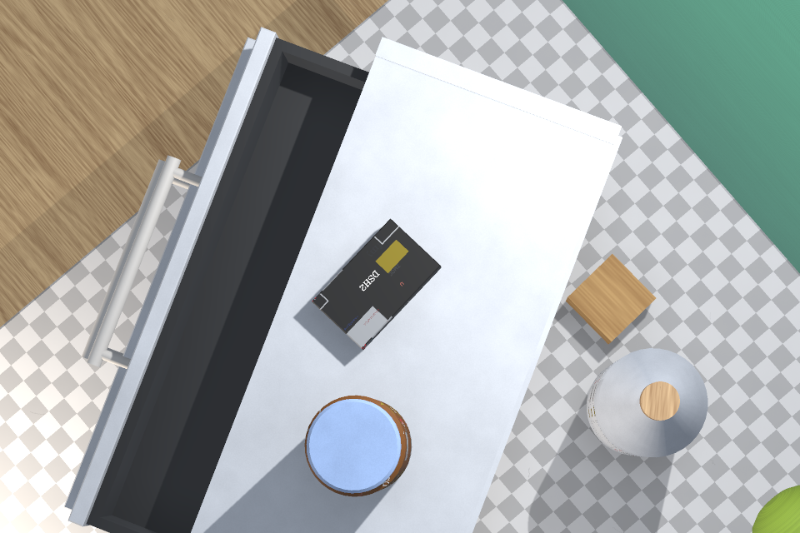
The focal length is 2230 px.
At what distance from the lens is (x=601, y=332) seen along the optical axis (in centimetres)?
199.4

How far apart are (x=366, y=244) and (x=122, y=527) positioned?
0.278 m

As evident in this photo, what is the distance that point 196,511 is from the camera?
1.696m

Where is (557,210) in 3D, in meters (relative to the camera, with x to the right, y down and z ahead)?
(0.115, -0.041, 1.624)

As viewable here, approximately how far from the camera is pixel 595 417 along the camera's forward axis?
1.883 m

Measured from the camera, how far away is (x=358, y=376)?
162.0cm

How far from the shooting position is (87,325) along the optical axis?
2.057 m

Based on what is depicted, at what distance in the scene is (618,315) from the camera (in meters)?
1.981

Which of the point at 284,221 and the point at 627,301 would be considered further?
the point at 627,301

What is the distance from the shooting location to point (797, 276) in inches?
80.03

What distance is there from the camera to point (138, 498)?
5.572 feet

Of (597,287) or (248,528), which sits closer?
(248,528)

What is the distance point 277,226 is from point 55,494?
0.468 meters

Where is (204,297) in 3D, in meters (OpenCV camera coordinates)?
(-0.150, 0.024, 1.708)

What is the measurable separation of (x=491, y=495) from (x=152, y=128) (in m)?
1.082

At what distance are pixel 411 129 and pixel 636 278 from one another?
0.419 metres
